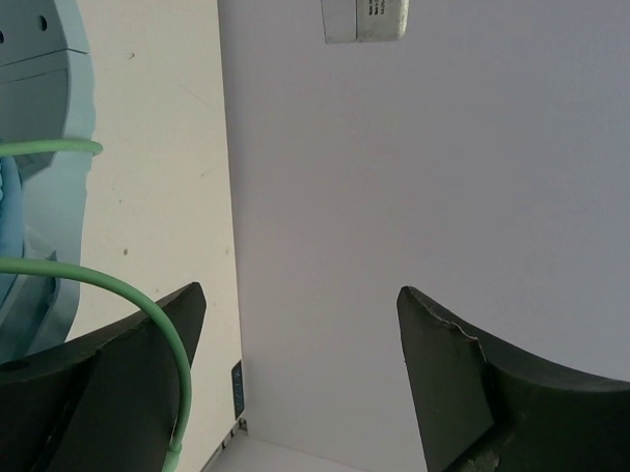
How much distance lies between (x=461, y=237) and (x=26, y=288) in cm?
51.1

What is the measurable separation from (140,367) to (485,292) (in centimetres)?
52.9

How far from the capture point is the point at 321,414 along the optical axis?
70.6 centimetres

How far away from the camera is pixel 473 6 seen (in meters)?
0.456

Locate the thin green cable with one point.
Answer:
(46,147)

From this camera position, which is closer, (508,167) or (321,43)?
(508,167)

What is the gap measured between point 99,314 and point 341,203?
1.094ft

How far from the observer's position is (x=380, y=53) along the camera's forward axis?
1.655 feet

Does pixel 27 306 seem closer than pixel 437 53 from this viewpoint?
Yes

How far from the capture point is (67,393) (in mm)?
67

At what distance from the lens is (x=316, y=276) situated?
2.059ft

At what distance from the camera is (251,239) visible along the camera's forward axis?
0.648m

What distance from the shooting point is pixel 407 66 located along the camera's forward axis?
19.62 inches

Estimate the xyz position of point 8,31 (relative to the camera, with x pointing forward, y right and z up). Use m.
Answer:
(0.125, -0.094, 0.063)

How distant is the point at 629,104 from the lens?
1.434 feet

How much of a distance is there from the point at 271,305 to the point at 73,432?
610mm

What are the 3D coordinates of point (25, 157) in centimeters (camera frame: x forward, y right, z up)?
(11.6, -8.3, 2.3)

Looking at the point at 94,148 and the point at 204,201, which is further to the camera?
the point at 204,201
